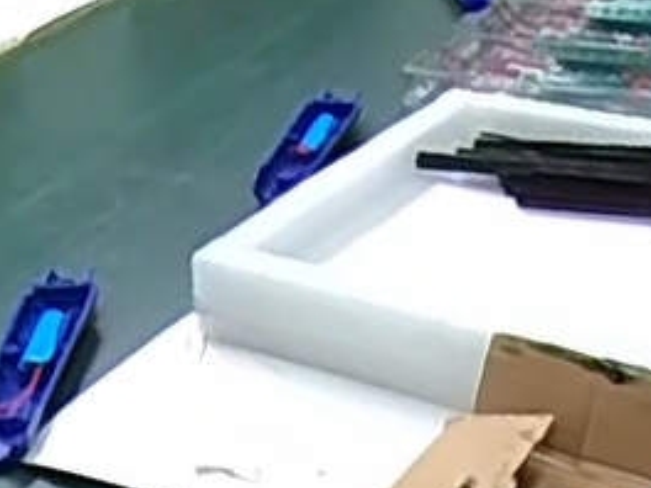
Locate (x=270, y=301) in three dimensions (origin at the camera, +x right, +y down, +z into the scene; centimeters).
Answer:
(-2.6, 2.7, 67.7)

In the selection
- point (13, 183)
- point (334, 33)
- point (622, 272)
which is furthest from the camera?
point (334, 33)

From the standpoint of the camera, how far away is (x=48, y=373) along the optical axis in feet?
2.250

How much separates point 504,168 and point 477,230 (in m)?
0.039

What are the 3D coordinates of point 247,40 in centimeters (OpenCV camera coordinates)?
(-7.0, -18.2, 130.9)

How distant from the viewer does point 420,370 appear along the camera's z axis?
2.130 ft

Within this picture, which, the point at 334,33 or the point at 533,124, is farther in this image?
the point at 334,33

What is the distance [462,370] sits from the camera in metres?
0.638

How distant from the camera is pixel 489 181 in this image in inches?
31.83

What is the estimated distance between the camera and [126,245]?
2.640ft

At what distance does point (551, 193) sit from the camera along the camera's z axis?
0.797 meters

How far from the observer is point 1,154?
97.1 centimetres

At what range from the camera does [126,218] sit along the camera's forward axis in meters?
0.847

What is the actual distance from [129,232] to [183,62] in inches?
18.45

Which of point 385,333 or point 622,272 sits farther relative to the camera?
point 622,272

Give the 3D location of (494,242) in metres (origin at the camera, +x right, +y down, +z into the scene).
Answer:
(0.097, -0.001, 0.823)

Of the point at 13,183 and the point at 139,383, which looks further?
the point at 13,183

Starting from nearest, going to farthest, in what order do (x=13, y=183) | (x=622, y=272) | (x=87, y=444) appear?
(x=87, y=444)
(x=622, y=272)
(x=13, y=183)

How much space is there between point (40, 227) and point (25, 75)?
29.8 centimetres

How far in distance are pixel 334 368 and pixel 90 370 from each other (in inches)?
5.16

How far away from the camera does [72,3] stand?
126.8 cm

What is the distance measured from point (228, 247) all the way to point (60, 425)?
0.384 feet

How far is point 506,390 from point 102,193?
0.376 m
